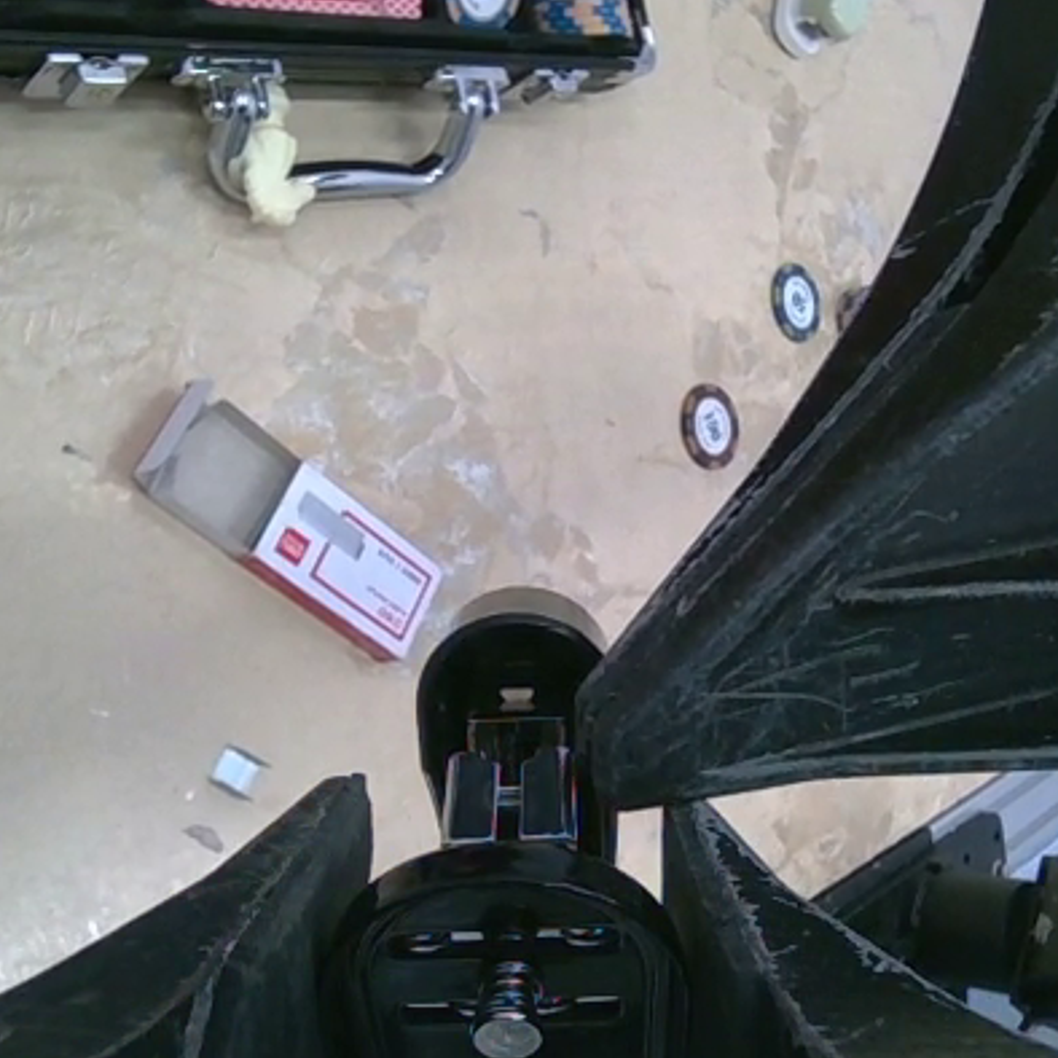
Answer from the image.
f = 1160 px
Could a parallel gripper set to 0.08 metres close around the red-and-white box? (yes/no)

yes

The length of the red-and-white box is what? Roughly is fine. Answer in a sentence.

I make the red-and-white box about 0.11 metres.

How far is the red-and-white box from me, looking through this camera? Roughly is fine. Tell me briefly.

Maybe 0.36 metres.

